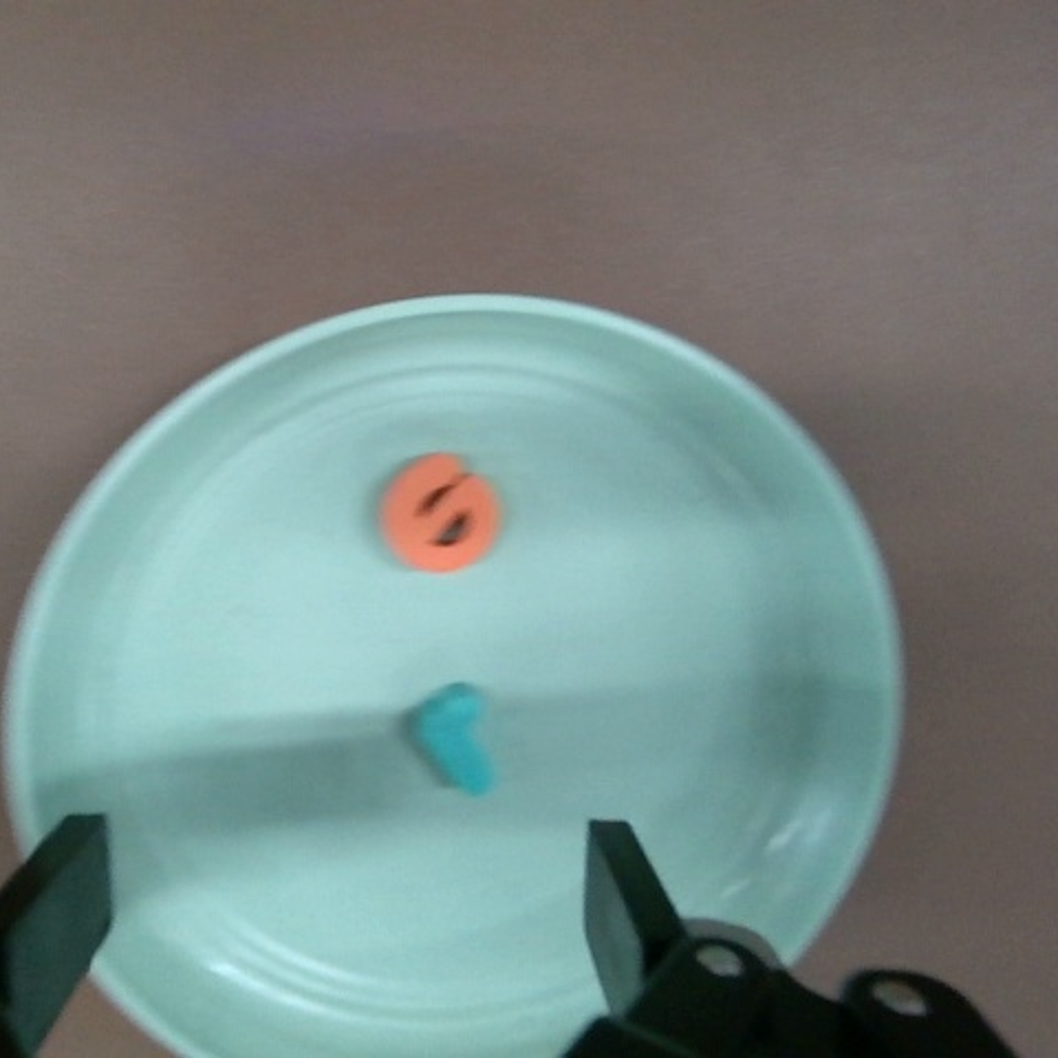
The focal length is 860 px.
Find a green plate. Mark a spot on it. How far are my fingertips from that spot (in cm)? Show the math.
Where the fingertips would meet: pixel (355, 842), depth ~ 16.4 cm
Green plate: pixel (673, 627), depth ~ 20.9 cm
Forward = object depth - fingertip depth = 20.9 - 16.4 = 4.5 cm
Right of the fingertips ~ 7.5 cm
Down from the fingertips ~ -3.6 cm
Straight-line distance = sqrt(forward**2 + right**2 + down**2) = sqrt(4.5**2 + 7.5**2 + (-3.6)**2) = 9.5 cm
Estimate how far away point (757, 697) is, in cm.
21.1
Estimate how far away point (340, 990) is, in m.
0.218
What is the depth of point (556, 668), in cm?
21.0
